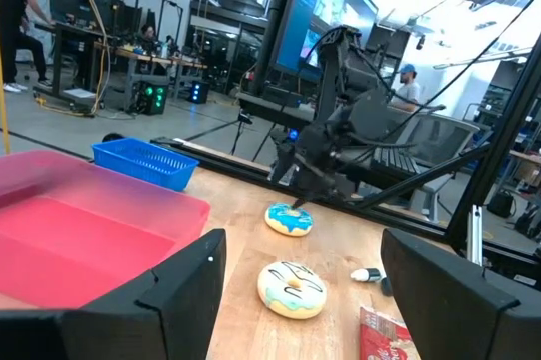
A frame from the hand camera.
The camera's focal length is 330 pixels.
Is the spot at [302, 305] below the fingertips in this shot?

Yes

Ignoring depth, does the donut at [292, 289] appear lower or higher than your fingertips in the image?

Lower

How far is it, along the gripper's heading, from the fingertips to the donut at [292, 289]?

About 209 millimetres

